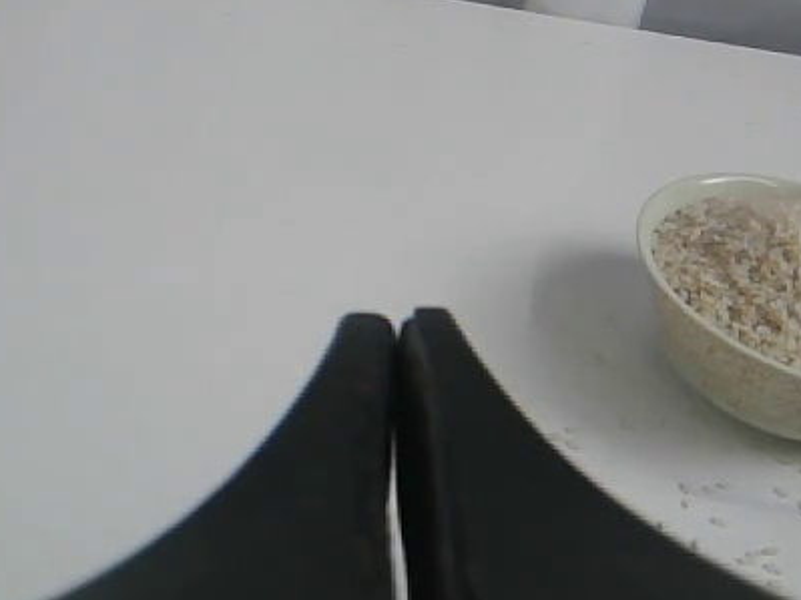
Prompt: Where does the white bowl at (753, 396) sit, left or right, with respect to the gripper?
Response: right

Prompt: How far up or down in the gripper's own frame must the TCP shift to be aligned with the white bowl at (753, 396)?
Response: down: 12.6 cm

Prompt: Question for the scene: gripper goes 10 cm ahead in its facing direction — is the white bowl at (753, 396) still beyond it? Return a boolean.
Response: true

